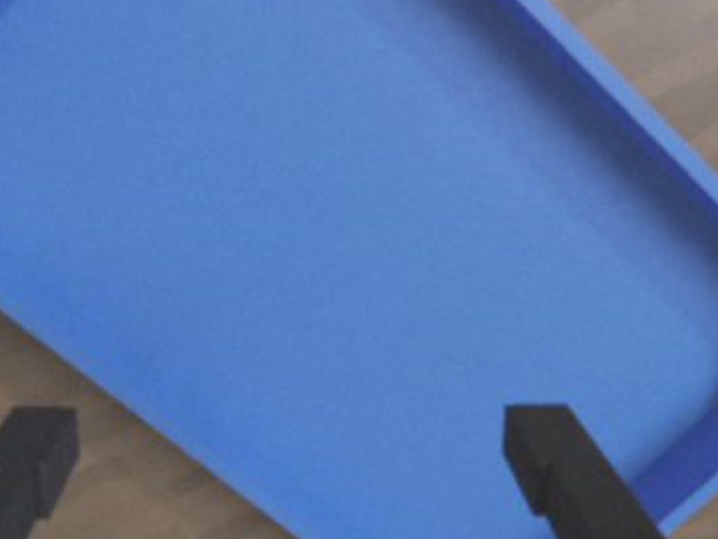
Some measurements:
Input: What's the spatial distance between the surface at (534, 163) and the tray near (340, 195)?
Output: 6.5 cm
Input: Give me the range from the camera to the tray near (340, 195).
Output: 24.8 cm
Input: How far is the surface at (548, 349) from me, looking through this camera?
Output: 27.6 cm
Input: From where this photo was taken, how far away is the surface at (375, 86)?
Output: 23.7 cm
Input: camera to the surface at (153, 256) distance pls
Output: 24.8 cm
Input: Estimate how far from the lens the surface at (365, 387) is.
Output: 27.4 cm
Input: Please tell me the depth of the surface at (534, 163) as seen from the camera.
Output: 25.2 cm
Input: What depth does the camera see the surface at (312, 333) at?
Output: 26.4 cm
